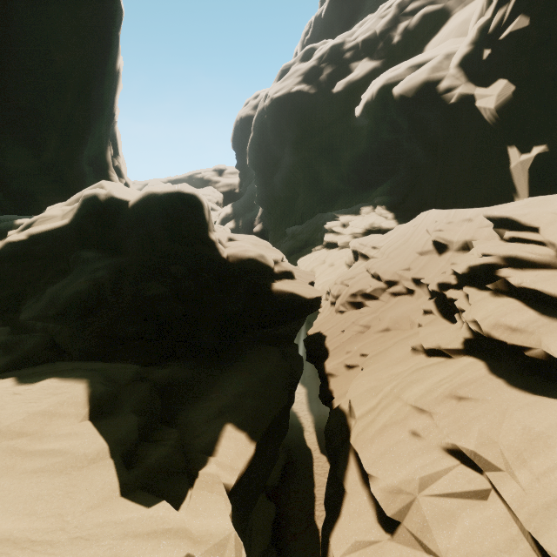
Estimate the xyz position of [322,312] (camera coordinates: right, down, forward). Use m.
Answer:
(2.83, 2.21, 17.92)

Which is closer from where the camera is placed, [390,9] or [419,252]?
[419,252]

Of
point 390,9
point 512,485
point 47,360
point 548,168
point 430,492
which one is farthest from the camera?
point 390,9

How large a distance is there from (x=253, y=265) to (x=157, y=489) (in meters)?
6.08

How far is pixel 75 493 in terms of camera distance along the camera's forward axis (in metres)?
3.99

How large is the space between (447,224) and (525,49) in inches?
623

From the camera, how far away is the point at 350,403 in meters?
7.73

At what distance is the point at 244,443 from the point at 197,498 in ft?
6.26

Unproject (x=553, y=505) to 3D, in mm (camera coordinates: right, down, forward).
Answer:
(3858, 3175, 3900)

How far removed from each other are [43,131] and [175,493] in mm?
22676

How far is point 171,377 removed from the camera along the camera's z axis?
749 centimetres

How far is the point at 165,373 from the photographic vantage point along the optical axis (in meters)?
7.39

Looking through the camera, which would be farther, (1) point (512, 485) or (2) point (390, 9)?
(2) point (390, 9)

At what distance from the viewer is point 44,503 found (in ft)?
12.4

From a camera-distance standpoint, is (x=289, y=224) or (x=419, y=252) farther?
(x=289, y=224)

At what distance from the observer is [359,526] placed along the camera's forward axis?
5465 mm

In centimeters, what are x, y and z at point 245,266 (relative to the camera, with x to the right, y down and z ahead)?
(-106, -38, 902)

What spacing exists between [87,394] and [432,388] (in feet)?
24.7

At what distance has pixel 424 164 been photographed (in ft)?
86.0

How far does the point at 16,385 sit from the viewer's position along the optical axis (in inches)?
223

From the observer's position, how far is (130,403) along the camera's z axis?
5.79m

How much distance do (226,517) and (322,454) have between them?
17.2 meters

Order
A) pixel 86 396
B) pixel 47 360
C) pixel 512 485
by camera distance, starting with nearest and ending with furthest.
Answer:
pixel 512 485, pixel 86 396, pixel 47 360
